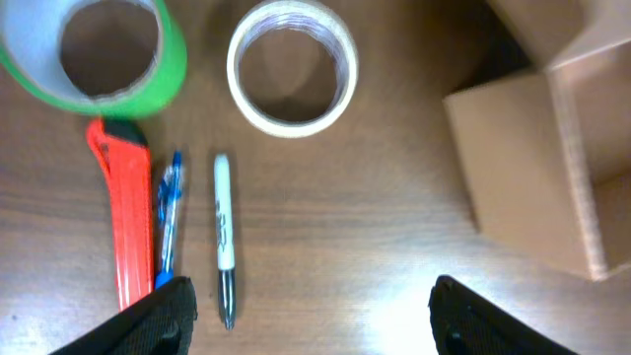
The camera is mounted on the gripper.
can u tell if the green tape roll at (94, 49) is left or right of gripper Left
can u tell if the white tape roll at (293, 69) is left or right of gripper Left
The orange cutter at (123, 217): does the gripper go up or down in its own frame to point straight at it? Down
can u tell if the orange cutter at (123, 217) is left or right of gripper Left
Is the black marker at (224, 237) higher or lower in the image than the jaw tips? Higher
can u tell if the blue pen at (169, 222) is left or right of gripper Left
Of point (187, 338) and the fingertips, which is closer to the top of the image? The fingertips
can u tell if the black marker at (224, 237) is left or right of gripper Left
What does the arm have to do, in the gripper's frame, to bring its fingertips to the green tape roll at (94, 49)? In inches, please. Left: 6.0 in; up: 2.2 in; forward: 6.5 in
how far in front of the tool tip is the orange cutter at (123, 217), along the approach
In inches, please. 4.6 in
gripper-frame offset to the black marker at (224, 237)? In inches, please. Left: 2.7 in; down: 2.8 in; forward: 4.9 in
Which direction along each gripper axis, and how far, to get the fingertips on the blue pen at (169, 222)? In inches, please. Left: 4.2 in; down: 2.3 in; forward: 4.9 in
